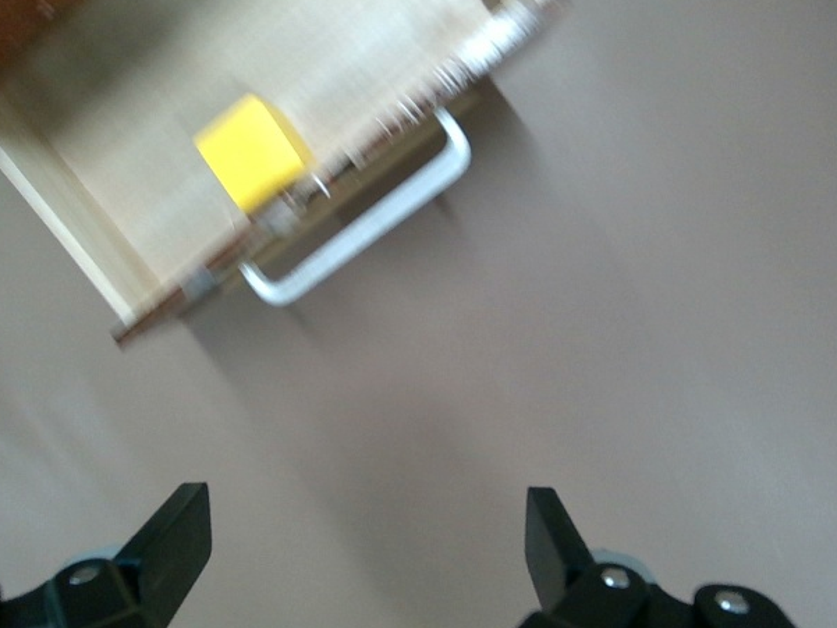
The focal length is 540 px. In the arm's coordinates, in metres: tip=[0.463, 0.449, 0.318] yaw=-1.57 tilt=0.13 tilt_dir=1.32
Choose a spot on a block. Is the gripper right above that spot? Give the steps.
Block: pixel (249, 149)
Where the gripper would land: (438, 339)
Offset right in the picture ~ -0.099 m
Offset up in the picture ~ 0.139 m
Picture right, in the arm's axes = (cos(yaw), sin(yaw)) = (cos(-1.57), sin(-1.57)) = (0.001, -1.000)
Picture up, in the arm's axes = (-sin(yaw), cos(yaw)) = (1.000, 0.001)
Move = offset right * picture right + offset up * picture up = -0.099 * (0.001, -1.000) + 0.139 * (1.000, 0.001) = (0.139, 0.099) m
New position = tip + move = (0.463, 0.449) + (0.139, 0.099) = (0.602, 0.548) m
Distance to move = sqrt(0.139**2 + 0.099**2) = 0.171 m
Lined up (within 0.02 m)? 0.171 >= 0.02, so no
